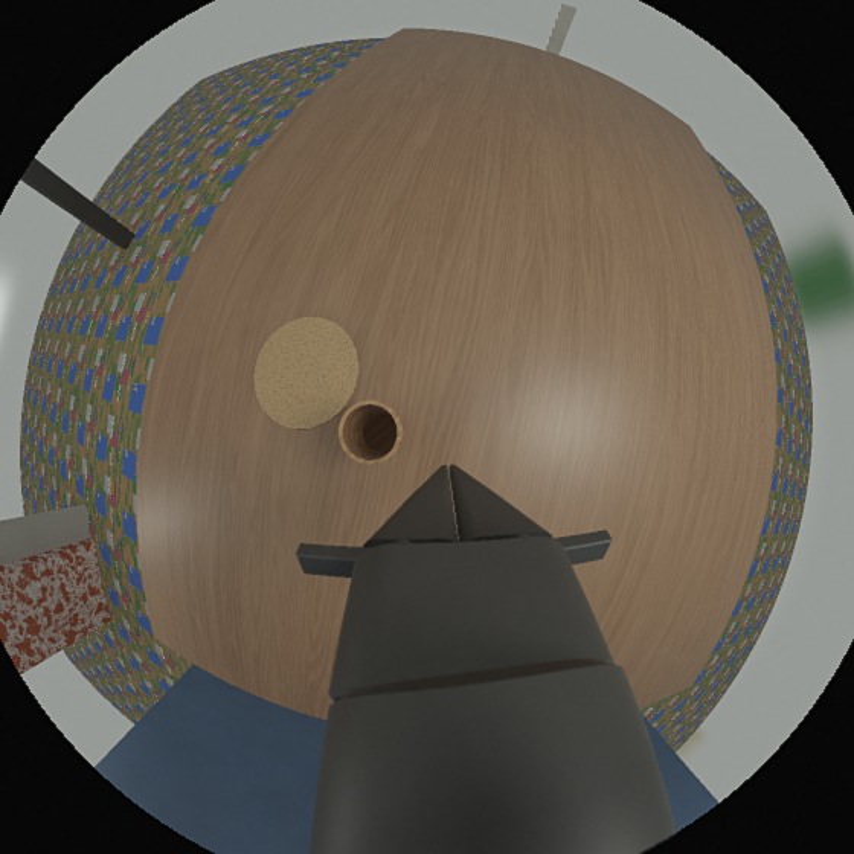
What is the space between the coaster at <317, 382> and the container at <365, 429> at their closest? about 2.0 cm
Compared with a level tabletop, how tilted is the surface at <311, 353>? about 0 deg
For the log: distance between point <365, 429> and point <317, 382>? about 5.6 cm
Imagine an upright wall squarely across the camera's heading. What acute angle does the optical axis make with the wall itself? about 2 deg
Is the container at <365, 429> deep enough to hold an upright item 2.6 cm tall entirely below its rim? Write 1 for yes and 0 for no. 1
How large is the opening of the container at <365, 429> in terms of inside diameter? about 3.2 cm
